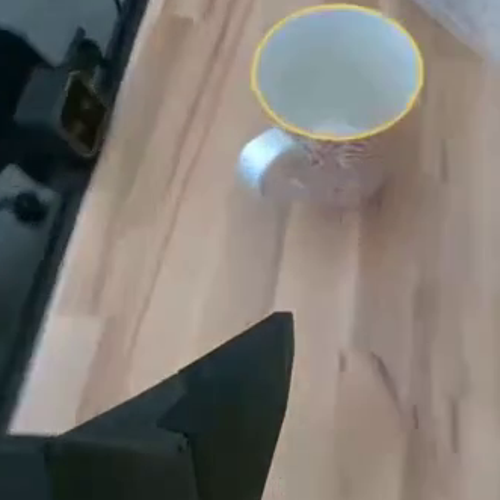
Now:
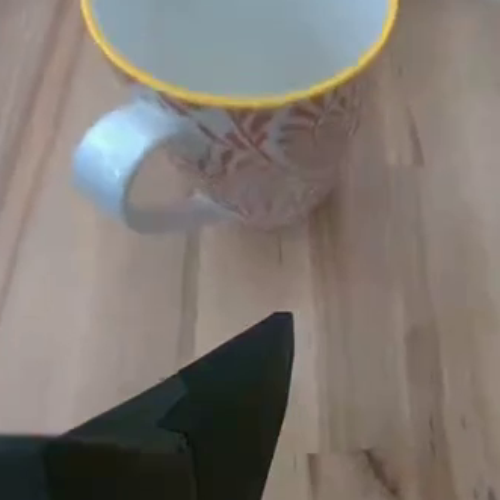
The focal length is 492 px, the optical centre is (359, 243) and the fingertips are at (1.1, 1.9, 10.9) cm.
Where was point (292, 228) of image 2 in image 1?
[350, 209]
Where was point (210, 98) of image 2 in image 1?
[310, 134]
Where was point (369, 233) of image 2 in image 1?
[401, 220]
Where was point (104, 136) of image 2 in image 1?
[254, 147]
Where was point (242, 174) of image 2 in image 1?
[322, 172]
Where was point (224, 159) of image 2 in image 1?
[313, 163]
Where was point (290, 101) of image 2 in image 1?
[352, 139]
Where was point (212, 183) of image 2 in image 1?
[306, 175]
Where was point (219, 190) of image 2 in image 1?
[309, 180]
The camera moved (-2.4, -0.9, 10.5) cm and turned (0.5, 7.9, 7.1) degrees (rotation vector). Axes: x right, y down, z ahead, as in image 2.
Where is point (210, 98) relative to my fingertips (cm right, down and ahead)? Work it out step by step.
In image 1: (310, 134)
Lens distortion: small
Without the rotation = (310, 134) rotated by (-0.5, -7.9, -7.1) degrees = (227, 147)
Shift in y = 147 - 98 = 49 px
Pixels from centre = 147 - 243 = -96 px
Depth = (focal length · move down - pixels from centre · move ahead) / shift = (492 · (-0.9) - (-96) · 10.5) / 49 = (-442.8 - (-1008)) / 49 = 565.2 / 49 = 11.5 cm
Right of the camera = (x - centre x) · depth / focal length = (210 - 359) · 11.5 / 492 = -3.5 cm
Down from the camera = (y - centre y) · depth / focal length = (98 - 243) · 11.5 / 492 = -3.4 cm
Offset = (right, down, depth) - fingertips = (-3.5, -3.4, 11.5) - (1.1, 1.9, 10.9) = (-4.6, -5.3, 0.6) cm
Between the fingers? no
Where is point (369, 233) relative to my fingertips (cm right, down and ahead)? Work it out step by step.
In image 1: (401, 220)
Lens distortion: small
Without the rotation = (401, 220) rotated by (-0.5, -7.9, -7.1) degrees = (330, 224)
Shift in x = 330 - 369 = -39 px
Pixels from centre = 330 - 359 = -29 px
Depth = (focal length · move right - pixels from centre · move ahead) / shift = (492 · (-2.4) - (-29) · 10.5) / (-39) = (-1180.8 - (-304.5)) / (-39) = -876.3 / (-39) = 22.5 cm
Right of the camera = (x - centre x) · depth / focal length = (369 - 359) · 22.5 / 492 = 0.5 cm
Down from the camera = (y - centre y) · depth / focal length = (233 - 243) · 22.5 / 492 = -0.5 cm
Offset = (right, down, depth) - fingertips = (0.5, -0.5, 22.5) - (1.1, 1.9, 10.9) = (-0.6, -2.4, 11.6) cm
Between the fingers? no
